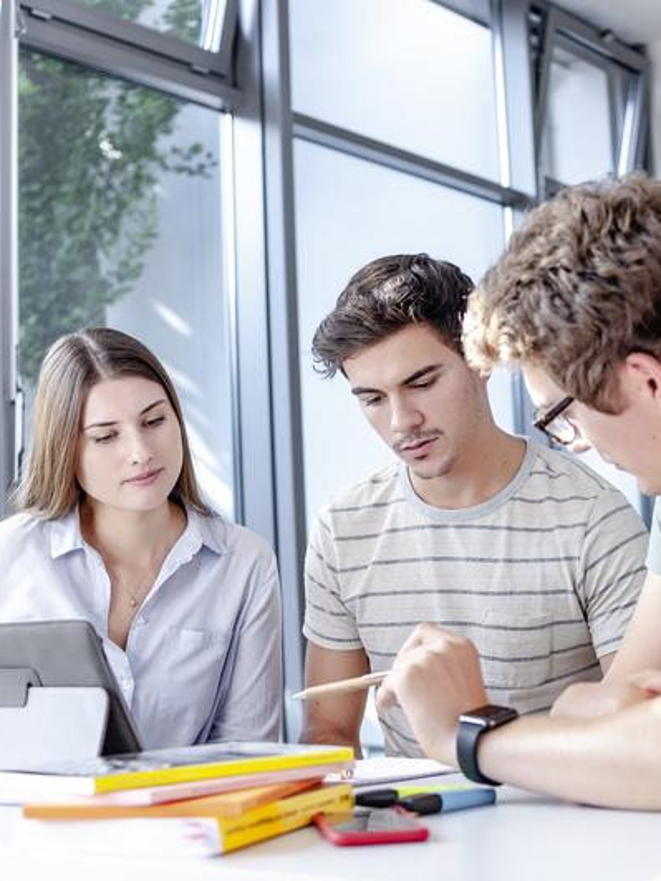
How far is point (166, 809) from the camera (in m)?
1.06
